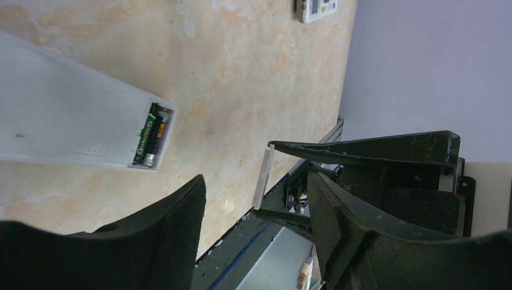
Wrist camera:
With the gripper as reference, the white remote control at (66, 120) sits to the left.
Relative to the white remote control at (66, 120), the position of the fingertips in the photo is lower.
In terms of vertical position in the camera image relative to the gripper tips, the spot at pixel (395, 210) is further down.
